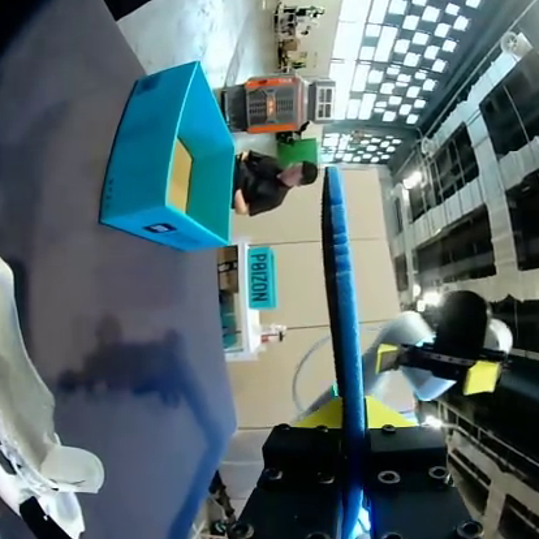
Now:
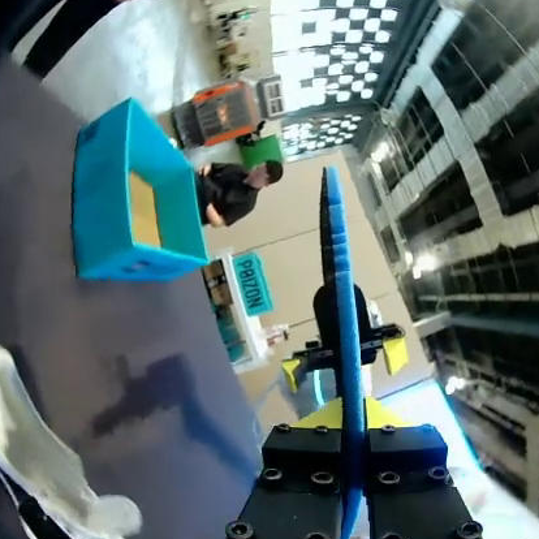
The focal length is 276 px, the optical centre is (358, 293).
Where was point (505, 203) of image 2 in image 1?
[523, 256]
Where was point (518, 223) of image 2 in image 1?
[531, 278]
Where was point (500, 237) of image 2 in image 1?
[510, 289]
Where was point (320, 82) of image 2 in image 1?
[370, 98]
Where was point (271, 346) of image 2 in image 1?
[264, 344]
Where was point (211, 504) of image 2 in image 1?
[173, 484]
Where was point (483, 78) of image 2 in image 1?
[527, 127]
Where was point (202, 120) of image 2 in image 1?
[250, 107]
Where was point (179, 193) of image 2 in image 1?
[216, 169]
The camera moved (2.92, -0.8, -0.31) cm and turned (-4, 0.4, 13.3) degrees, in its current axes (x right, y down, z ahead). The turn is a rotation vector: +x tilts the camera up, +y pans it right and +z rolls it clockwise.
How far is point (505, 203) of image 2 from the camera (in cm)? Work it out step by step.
In image 1: (523, 256)
Lens distortion: too large to triangulate
Depth by eye ≈ 492.4 cm
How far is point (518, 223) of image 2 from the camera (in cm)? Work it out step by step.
In image 1: (531, 278)
Lens distortion: too large to triangulate
Depth by eye ≈ 460.1 cm
